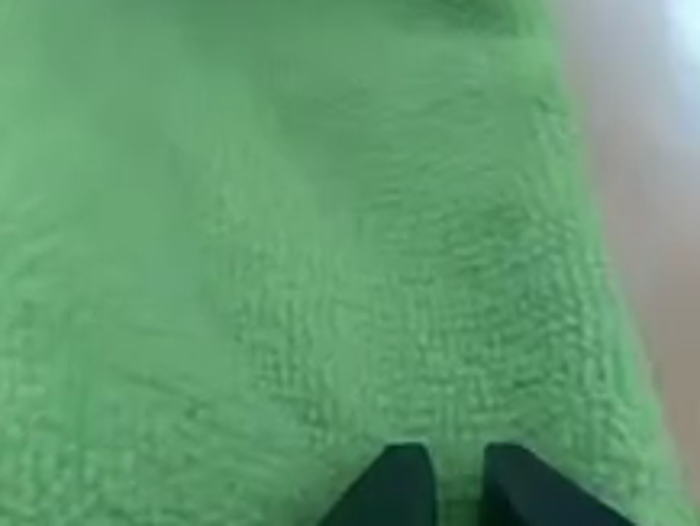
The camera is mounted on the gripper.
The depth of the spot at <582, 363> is 135 mm.
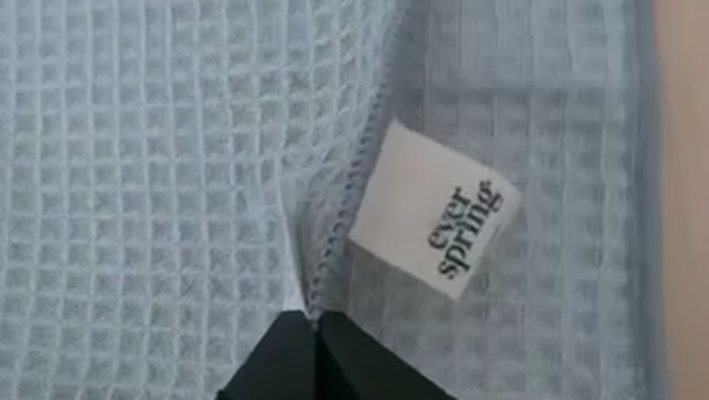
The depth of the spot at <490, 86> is 154 mm.
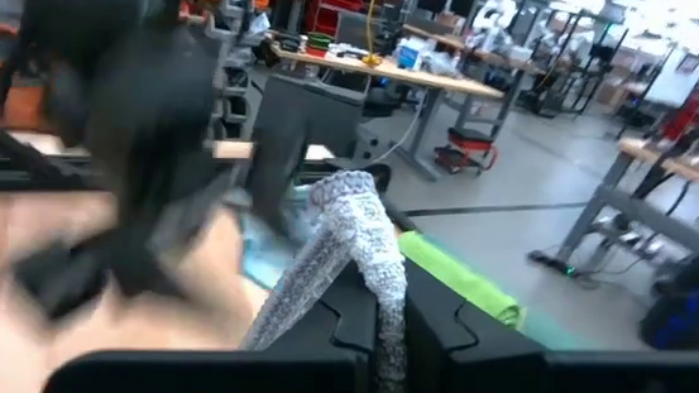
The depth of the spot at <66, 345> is 353 mm.
